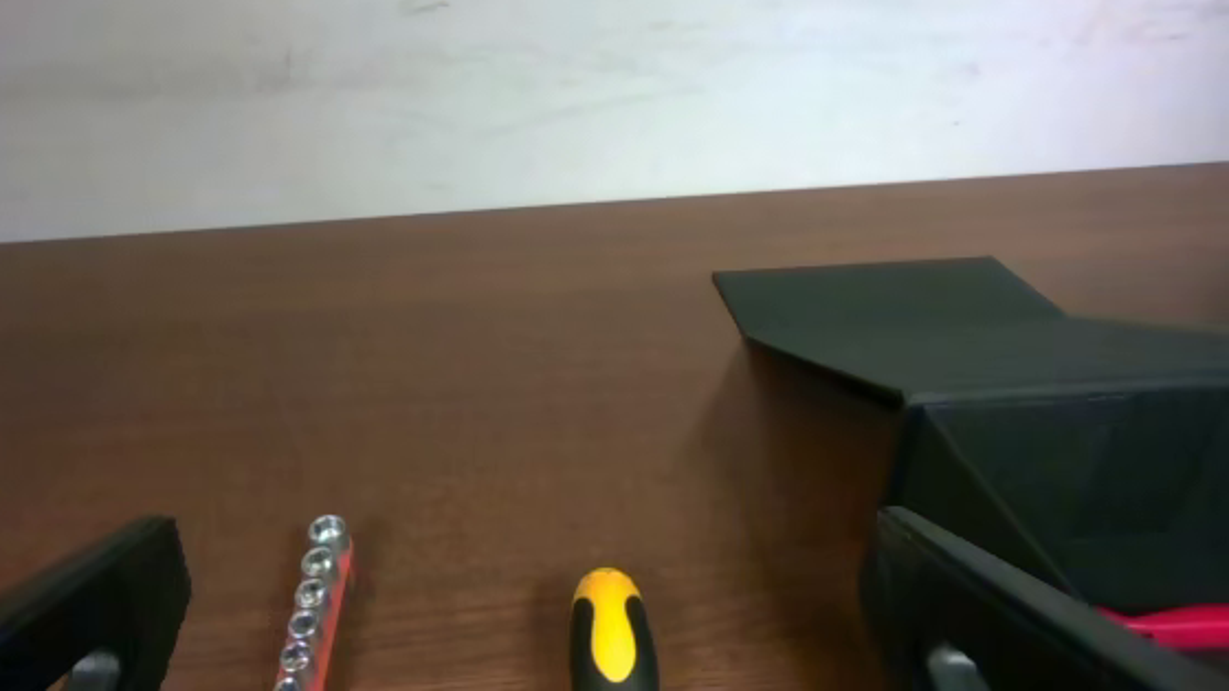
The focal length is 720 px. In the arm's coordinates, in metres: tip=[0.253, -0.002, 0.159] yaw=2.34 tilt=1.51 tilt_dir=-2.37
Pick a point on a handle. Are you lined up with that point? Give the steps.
Handle: at (610, 637)
Going straight down, the gripper lands: below the picture
Gap right in the picture ≈ 0.022 m
Gap up in the picture ≈ 0.082 m
Picture right, in the arm's axes = (cos(yaw), sin(yaw)) = (cos(2.34), sin(2.34)) = (-0.696, 0.718)
Picture up, in the arm's axes = (-sin(yaw), cos(yaw)) = (-0.718, -0.696)
Move = gap right * picture right + gap up * picture up = 0.022 * (-0.696, 0.718) + 0.082 * (-0.718, -0.696) = (-0.074, -0.041) m
Target = tip + move = (0.253, -0.002) + (-0.074, -0.041) = (0.179, -0.043) m
Length of the move = sqrt((-0.074)^2 + (-0.041)^2) = 0.085 m
Lined up (within 0.02 m)? 0.085 >= 0.02, so no
